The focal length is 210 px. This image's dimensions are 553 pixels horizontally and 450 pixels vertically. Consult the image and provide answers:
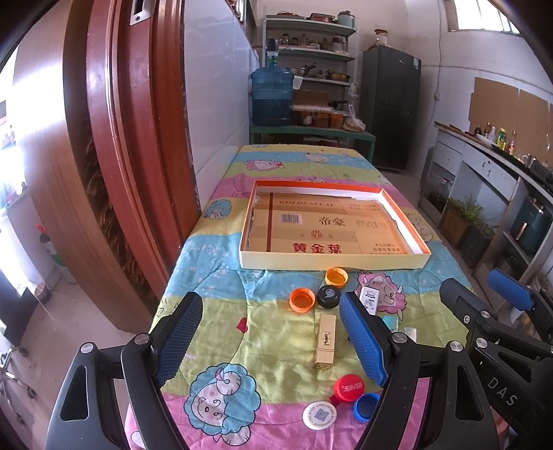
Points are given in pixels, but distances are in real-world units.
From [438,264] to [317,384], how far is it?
0.986 ft

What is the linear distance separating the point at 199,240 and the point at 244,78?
94.5 centimetres

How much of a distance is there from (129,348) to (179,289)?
0.701 ft

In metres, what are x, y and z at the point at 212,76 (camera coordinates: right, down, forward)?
(-0.142, -0.377, 0.382)

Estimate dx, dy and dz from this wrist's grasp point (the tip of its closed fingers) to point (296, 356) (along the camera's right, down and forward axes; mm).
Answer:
(25, 89, 68)

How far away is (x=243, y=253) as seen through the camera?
274mm

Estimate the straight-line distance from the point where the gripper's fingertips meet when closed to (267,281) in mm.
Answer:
145

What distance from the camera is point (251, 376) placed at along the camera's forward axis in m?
0.18

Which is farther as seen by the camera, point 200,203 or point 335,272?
point 200,203

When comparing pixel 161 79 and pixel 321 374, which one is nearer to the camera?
pixel 321 374

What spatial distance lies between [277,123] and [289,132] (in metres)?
0.10

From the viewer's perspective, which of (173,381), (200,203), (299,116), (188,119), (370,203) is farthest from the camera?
(299,116)

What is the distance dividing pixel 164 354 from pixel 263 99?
135.7 centimetres

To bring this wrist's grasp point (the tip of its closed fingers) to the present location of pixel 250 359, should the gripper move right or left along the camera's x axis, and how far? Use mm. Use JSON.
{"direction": "left", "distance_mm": 22}

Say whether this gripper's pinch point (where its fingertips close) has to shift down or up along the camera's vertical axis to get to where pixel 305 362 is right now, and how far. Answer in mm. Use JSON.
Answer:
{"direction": "down", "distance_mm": 94}

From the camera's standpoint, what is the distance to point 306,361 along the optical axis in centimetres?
19.4

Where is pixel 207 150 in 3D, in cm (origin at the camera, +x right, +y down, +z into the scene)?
(-14.2, -19.0, 42.7)

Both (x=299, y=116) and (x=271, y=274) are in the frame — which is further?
(x=299, y=116)

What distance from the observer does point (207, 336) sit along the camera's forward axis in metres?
0.21

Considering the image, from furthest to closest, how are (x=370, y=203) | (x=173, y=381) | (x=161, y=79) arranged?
(x=370, y=203)
(x=161, y=79)
(x=173, y=381)

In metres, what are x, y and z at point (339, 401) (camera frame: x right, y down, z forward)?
(0.065, 0.159, 0.154)

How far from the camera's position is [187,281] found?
272 mm

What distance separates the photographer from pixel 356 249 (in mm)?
327

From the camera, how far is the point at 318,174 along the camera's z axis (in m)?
0.57

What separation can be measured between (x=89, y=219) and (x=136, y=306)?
1.013 feet

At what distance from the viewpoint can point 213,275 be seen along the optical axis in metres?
0.28

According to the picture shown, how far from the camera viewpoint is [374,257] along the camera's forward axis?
27.2 cm
